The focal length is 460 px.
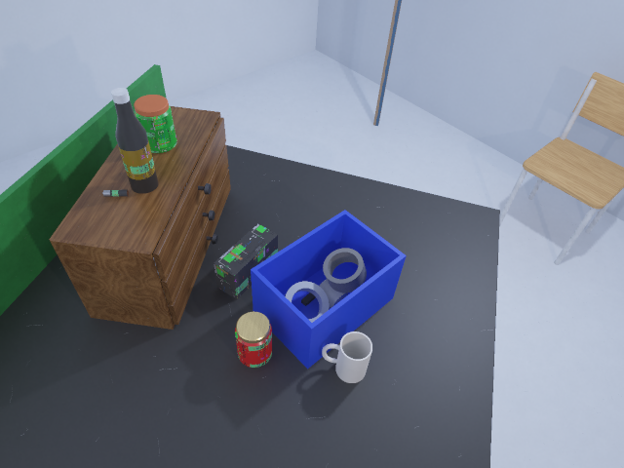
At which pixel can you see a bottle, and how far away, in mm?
(134, 145), 933 mm

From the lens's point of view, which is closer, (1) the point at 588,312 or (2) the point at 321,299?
(2) the point at 321,299

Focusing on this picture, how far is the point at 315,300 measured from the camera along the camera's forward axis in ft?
3.876

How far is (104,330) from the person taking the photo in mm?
1095

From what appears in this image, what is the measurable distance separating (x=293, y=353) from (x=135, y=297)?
0.378 meters

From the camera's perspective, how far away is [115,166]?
42.62 inches

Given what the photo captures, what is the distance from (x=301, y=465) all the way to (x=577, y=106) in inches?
94.68

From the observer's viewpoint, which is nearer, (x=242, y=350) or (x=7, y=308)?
(x=242, y=350)

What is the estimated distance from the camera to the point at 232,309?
1153 mm

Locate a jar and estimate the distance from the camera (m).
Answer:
(156, 122), 1.057 m

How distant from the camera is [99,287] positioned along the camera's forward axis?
3.325 ft

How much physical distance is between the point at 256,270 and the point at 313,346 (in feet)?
0.676

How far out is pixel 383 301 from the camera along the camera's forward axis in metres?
1.164

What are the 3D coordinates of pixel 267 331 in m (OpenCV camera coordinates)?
(-0.094, 0.205, 0.982)

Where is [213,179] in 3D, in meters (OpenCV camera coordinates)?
(-0.264, -0.144, 1.235)

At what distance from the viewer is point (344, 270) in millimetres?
1254

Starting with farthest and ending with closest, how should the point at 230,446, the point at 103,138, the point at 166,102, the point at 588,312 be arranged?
1. the point at 588,312
2. the point at 103,138
3. the point at 166,102
4. the point at 230,446

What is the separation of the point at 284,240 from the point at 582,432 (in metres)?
1.587

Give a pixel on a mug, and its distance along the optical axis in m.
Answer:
[355, 350], 1.059 m

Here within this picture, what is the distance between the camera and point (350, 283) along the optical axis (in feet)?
3.578
